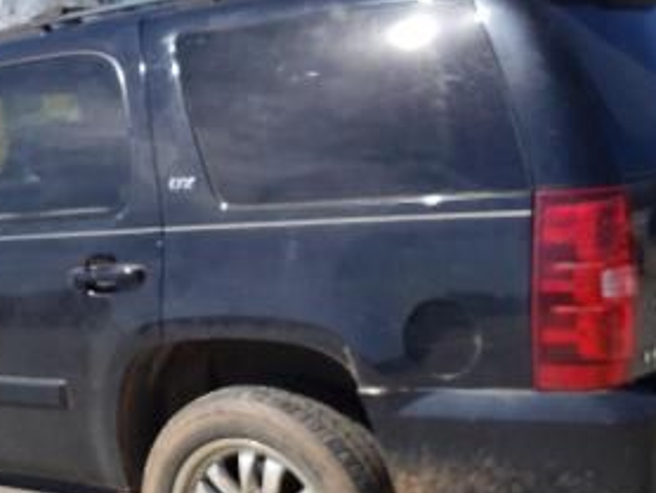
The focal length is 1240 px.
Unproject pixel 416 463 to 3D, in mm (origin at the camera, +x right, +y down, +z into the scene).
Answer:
(235, 575, 3282)

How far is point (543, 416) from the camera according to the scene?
3.12m

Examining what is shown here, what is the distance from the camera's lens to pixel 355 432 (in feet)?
11.3

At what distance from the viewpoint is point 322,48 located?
11.4ft

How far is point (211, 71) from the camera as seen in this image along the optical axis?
365 centimetres

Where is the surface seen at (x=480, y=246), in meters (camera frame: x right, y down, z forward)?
(0.37, 0.00, 3.15)

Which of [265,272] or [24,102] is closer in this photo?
[265,272]

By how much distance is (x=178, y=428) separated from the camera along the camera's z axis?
363cm

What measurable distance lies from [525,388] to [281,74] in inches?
43.7

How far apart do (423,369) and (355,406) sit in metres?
0.46

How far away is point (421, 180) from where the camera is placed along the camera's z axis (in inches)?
128

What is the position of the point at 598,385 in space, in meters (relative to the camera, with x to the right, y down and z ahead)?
(0.66, 0.34, 3.10)

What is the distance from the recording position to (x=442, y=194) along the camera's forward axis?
3.22m

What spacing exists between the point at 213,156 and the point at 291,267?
1.44 feet

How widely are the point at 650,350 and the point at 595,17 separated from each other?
0.91 meters

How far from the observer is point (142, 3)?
397 cm

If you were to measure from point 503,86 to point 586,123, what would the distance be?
0.73 ft

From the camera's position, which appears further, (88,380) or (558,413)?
(88,380)

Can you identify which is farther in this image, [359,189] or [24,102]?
[24,102]

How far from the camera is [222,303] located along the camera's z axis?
3485mm

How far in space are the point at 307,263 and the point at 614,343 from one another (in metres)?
0.82
